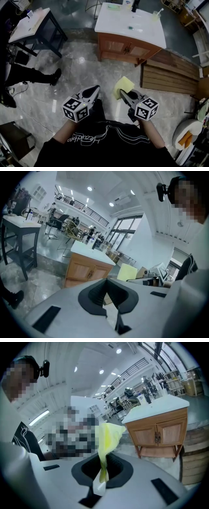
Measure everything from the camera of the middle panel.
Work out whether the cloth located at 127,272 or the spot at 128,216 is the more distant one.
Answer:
The spot at 128,216.
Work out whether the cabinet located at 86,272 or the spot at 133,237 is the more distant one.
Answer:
The spot at 133,237.
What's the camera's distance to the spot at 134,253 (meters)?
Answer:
Approximately 2.527 meters.
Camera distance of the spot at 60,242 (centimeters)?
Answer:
Approximately 132.6 centimeters.
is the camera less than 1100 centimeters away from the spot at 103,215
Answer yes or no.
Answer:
Yes.
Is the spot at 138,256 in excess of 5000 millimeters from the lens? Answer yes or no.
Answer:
No.
